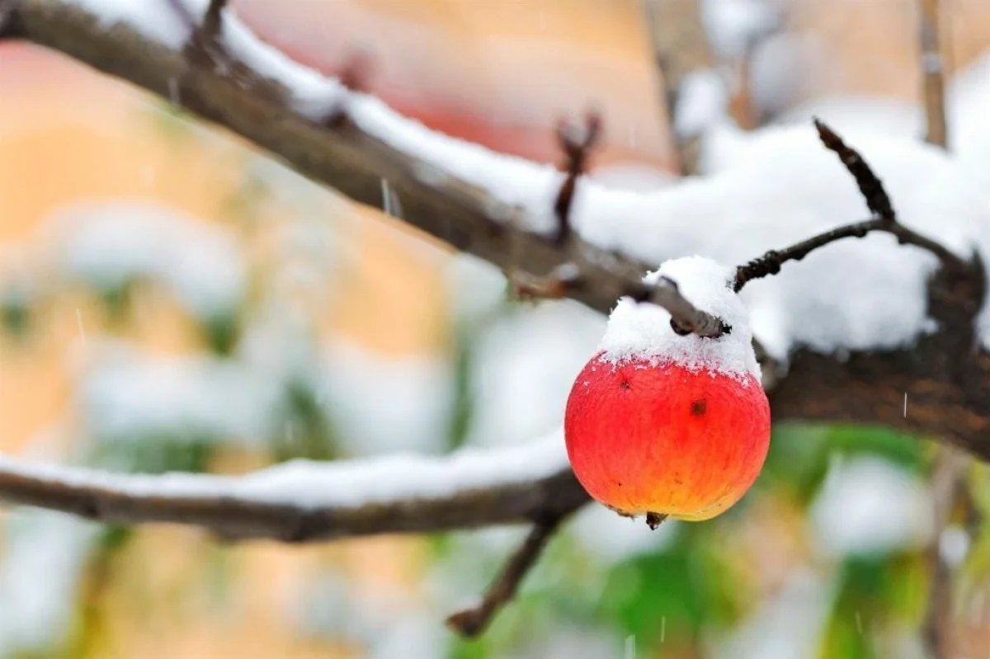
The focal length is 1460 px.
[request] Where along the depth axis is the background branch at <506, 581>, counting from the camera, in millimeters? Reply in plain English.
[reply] From the lens, the background branch at <506, 581> is about 523 millimeters away.
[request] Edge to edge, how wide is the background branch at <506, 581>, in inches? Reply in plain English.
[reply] A grasp on the background branch at <506, 581> requires a jaw opening of about 0.3 inches.
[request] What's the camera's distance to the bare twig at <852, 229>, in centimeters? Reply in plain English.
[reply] The bare twig at <852, 229> is at a depth of 39.4 centimeters.
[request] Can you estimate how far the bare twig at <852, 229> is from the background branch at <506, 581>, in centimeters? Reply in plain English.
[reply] From the background branch at <506, 581> to the bare twig at <852, 229> it is 19.7 centimeters.
